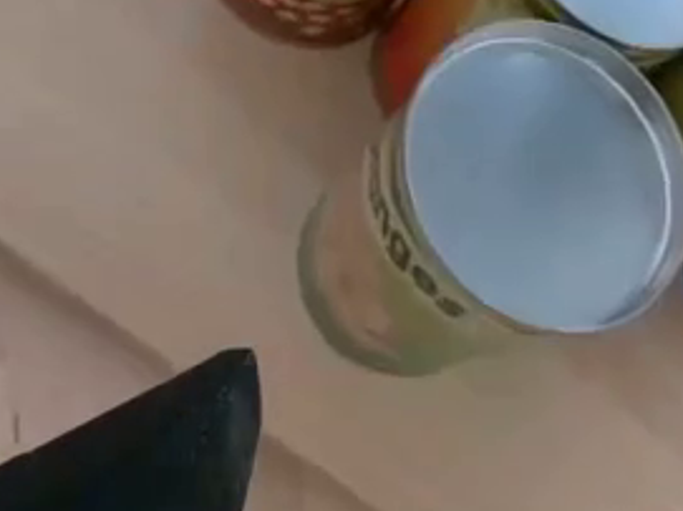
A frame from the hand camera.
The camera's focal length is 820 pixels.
Q: Quick check: how far is pixel column 250, row 124 from pixel column 560, row 41?
A) 111 millimeters
B) 64 millimeters
A: A)
Q: Range to pixel column 318, row 89?
A) 169 millimeters
B) 108 millimeters
C) 265 millimeters
A: C)
Q: What distance is pixel column 122, row 26 from the camera at?
A) 255 millimeters
B) 146 millimeters
C) 780 millimeters
D) 446 millimeters
A: A)
Q: Distance from pixel column 122, row 26 to pixel column 66, row 134?
A) 72 millimeters
B) 38 millimeters
A: B)
Q: How far apart, point to point, are pixel column 346, row 129 and pixel column 318, row 89 (millimetres)?
A: 16 millimeters
Q: Estimate the distance from the camera to pixel column 648, row 124.
A) 84 millimeters
B) 179 millimeters
C) 827 millimeters
D) 385 millimeters
A: B)
Q: So how far away from us is pixel column 560, row 41 in this picture?
A) 176 millimeters
B) 124 millimeters
A: A)
Q: What's the camera's distance to pixel column 250, row 124?
A) 477 millimeters
B) 257 millimeters
A: B)
